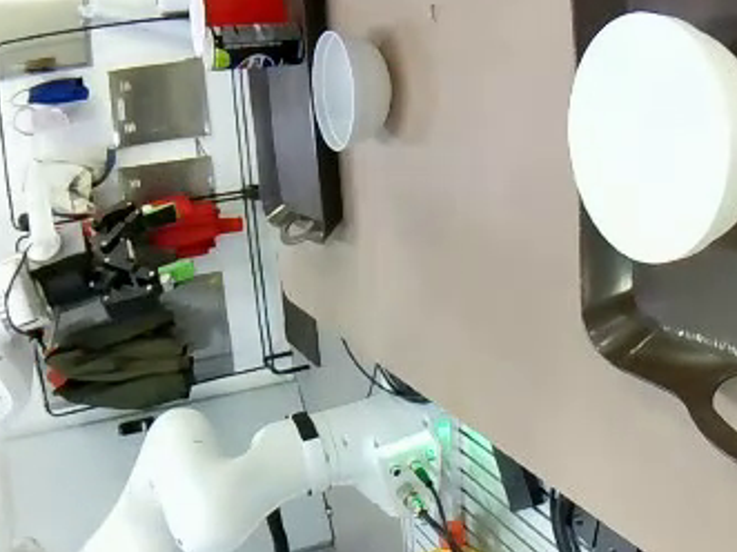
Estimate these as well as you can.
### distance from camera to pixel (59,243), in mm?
813mm

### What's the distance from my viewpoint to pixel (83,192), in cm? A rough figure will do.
387cm

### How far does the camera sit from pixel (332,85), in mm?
761mm

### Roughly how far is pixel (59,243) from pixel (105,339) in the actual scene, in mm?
3621mm

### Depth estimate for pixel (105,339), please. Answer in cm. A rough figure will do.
424cm

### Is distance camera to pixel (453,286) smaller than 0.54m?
Nope

